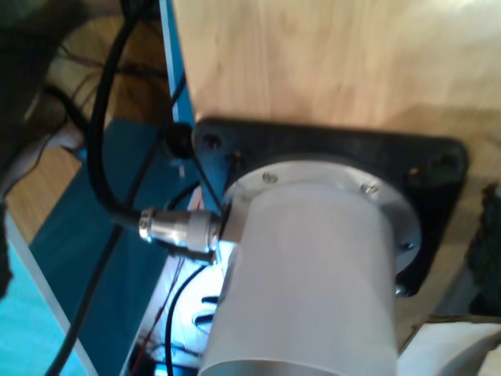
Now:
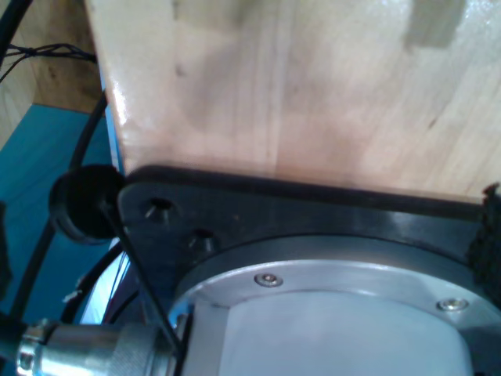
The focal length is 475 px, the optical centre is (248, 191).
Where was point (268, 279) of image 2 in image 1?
[270, 177]
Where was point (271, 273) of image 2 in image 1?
[271, 173]
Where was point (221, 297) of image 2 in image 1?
[246, 191]
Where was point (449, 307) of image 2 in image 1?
[369, 193]
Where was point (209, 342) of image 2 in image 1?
[239, 214]
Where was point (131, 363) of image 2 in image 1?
[198, 226]
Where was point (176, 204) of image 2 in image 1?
[220, 138]
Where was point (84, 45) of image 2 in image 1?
[156, 63]
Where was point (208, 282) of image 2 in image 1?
[238, 181]
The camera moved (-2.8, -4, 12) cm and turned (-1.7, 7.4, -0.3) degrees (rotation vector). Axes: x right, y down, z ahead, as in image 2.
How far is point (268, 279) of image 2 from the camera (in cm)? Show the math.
Match in image 1: (270, 177)
Lens distortion: small
With the camera's turn undone = (270, 177) rotated by (1.7, -7.4, 0.3) degrees = (209, 163)
Disparity in y = 163 − 279 = -116 px
Pixels from centre = 163 − 191 = -28 px
Depth = (focal length × move down − pixels from centre × move ahead) ÷ disparity = (475 × (-4) − (-28) × 12) ÷ (-116) = (-1900 − (-336)) ÷ (-116) = -1564 ÷ (-116) = 13.5 cm
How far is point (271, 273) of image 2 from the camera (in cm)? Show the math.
Match in image 1: (271, 173)
Lens distortion: small
With the camera's turn undone = (271, 173) rotated by (1.7, -7.4, 0.3) degrees = (210, 159)
Disparity in y = 159 − 273 = -114 px
Pixels from centre = 159 − 191 = -32 px
Depth = (focal length × move down − pixels from centre × move ahead) ÷ disparity = (475 × (-4) − (-32) × 12) ÷ (-114) = (-1900 − (-384)) ÷ (-114) = -1516 ÷ (-114) = 13.3 cm
